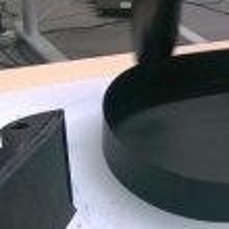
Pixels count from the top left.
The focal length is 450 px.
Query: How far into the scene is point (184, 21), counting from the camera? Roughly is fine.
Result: 2.2 meters.
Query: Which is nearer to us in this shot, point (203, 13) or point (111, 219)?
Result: Point (111, 219).
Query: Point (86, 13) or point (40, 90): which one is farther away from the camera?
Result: Point (86, 13).
